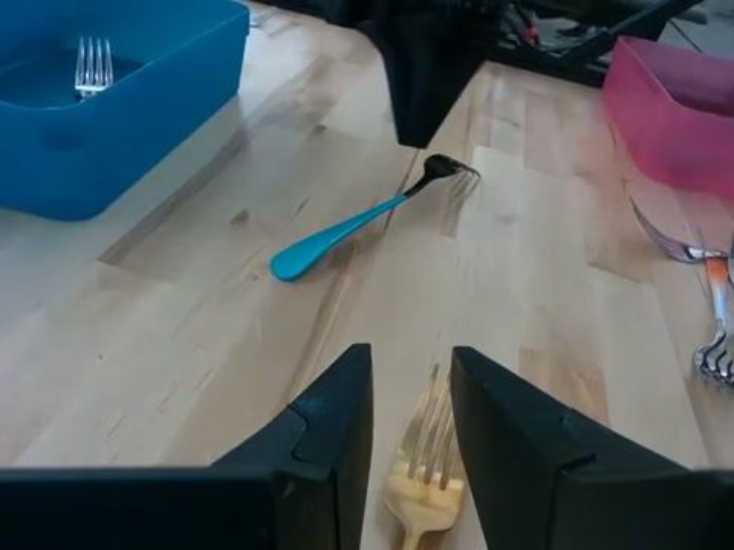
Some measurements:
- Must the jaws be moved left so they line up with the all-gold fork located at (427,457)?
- nope
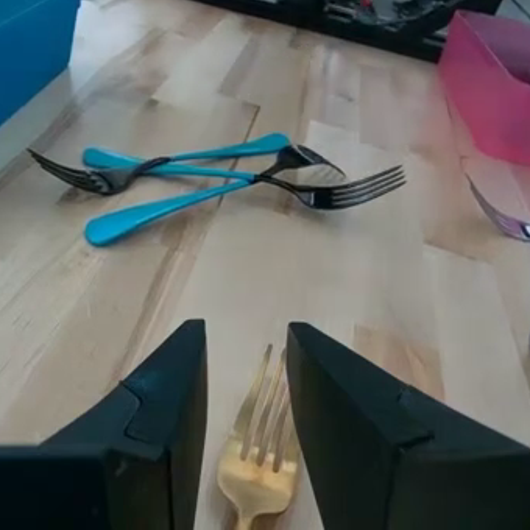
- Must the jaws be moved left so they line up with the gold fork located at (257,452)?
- nope
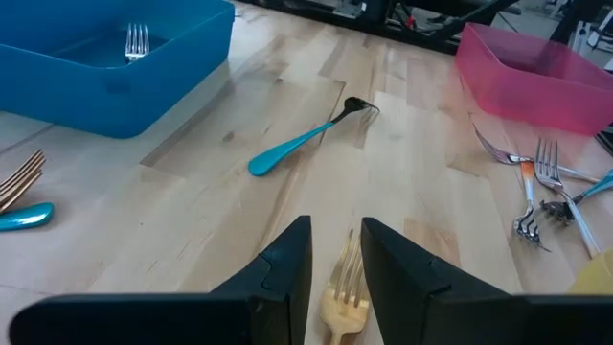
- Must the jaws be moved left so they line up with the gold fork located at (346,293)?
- nope
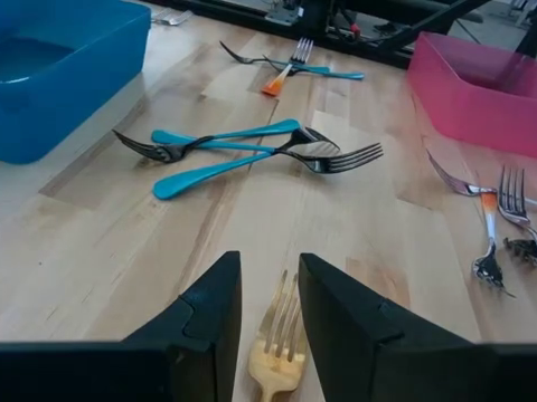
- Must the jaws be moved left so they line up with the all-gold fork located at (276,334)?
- nope
